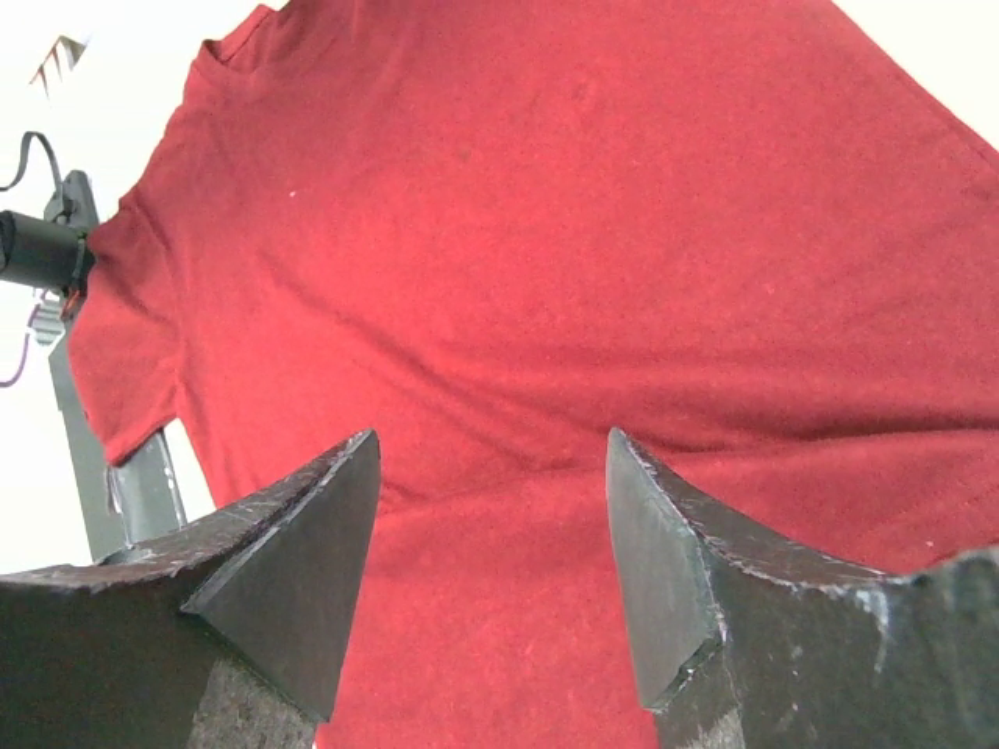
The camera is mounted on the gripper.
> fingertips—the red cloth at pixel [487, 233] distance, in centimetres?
21.3
